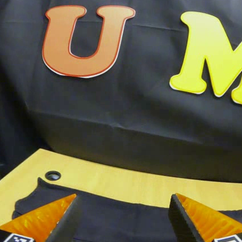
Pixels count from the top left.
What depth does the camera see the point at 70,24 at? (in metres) 0.467 m
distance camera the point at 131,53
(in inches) 18.2 in
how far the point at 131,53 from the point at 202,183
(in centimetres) 54.0 cm
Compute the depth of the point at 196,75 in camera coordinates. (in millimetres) 441 mm
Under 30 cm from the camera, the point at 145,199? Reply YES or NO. NO
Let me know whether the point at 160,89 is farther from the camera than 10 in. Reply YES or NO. YES
